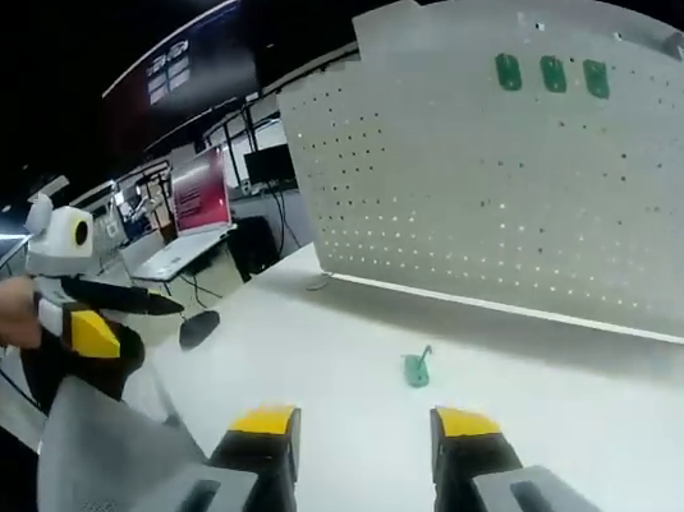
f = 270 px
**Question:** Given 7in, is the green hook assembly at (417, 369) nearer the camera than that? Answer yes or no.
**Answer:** No

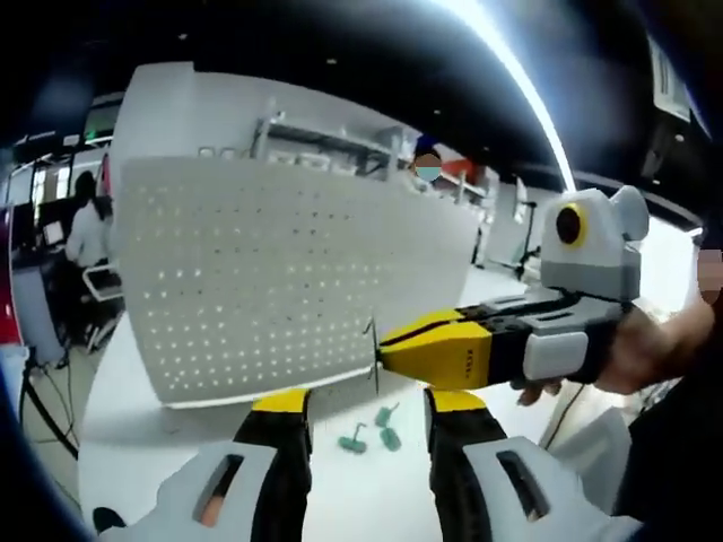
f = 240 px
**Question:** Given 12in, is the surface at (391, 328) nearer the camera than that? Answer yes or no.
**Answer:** No

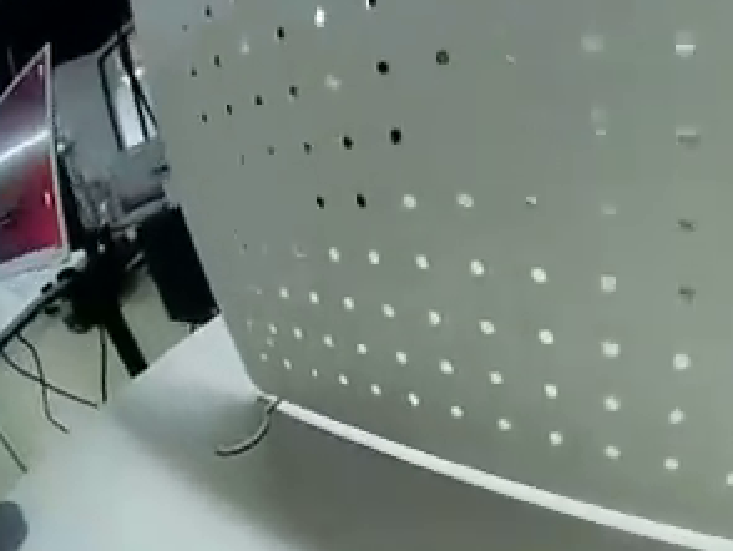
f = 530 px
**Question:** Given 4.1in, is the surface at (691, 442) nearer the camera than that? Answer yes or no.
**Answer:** No

